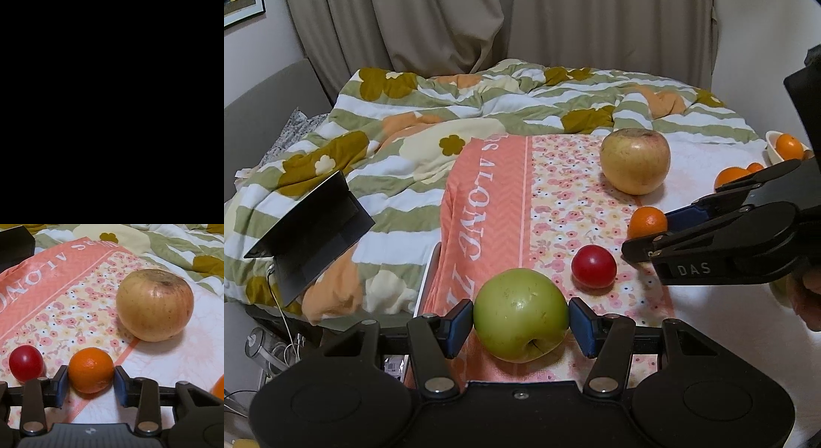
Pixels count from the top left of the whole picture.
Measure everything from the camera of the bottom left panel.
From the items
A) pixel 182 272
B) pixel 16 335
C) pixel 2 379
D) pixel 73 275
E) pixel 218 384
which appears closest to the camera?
pixel 218 384

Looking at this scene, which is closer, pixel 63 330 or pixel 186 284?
pixel 186 284

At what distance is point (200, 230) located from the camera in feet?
2.639

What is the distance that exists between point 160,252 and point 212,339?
503mm

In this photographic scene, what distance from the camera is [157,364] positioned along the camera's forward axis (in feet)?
0.602

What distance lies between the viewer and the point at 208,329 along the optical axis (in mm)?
210

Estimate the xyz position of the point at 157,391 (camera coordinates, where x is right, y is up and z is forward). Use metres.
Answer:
(0.021, -0.026, 0.088)

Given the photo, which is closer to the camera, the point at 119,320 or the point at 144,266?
the point at 119,320

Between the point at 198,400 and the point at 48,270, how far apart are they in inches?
9.42

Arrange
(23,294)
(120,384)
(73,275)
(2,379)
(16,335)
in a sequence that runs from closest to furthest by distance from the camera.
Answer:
(120,384) < (2,379) < (16,335) < (23,294) < (73,275)

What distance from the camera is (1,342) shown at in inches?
7.37

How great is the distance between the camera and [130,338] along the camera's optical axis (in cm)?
20.0

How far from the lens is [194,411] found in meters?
0.067

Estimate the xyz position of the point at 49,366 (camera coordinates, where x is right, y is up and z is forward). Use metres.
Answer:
(-0.058, -0.030, 0.176)

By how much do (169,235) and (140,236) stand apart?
16.1 cm

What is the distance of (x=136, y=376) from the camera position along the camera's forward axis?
17.6cm

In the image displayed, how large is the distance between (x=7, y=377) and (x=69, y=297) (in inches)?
4.64

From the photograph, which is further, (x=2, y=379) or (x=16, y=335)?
(x=16, y=335)

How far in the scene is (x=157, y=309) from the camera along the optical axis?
15.4 centimetres

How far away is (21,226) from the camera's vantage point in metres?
0.501

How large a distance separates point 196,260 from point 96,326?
1.832 feet

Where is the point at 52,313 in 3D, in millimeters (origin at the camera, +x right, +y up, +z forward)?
(-67, 26, 214)

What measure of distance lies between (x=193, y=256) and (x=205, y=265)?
0.185 feet
